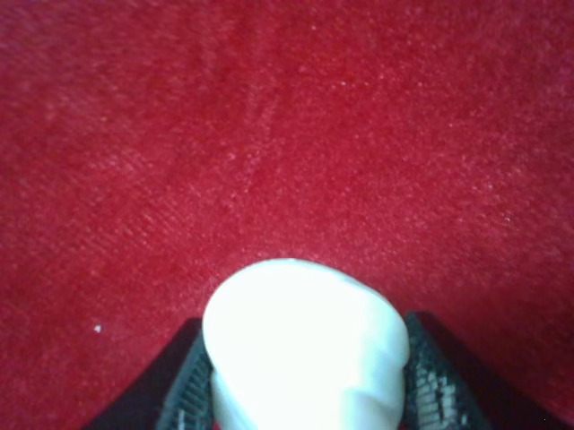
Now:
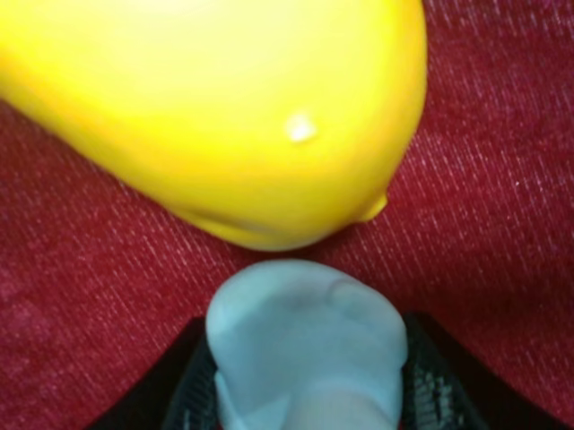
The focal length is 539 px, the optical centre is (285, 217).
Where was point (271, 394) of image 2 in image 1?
out of view
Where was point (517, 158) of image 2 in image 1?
out of view
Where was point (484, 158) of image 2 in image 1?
out of view
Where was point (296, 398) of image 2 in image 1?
out of view
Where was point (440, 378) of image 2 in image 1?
on the gripper
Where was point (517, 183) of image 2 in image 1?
out of view
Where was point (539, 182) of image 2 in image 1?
out of view
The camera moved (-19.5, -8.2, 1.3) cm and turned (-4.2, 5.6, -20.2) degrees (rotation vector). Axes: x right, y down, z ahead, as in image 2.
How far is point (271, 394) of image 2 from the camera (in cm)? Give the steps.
Same point in image 1: out of view, so can't triangulate
Depth by eye ≈ 10.2 cm
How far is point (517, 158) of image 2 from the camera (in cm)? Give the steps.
Same point in image 1: out of view, so can't triangulate
Depth by eye ≈ 12.4 cm
